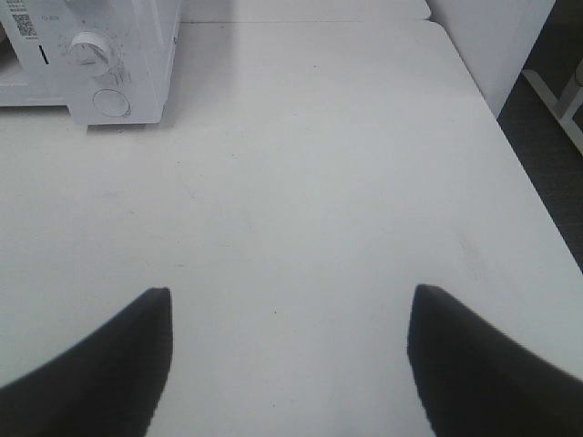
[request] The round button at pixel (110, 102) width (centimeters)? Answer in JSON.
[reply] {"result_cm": 3.5}
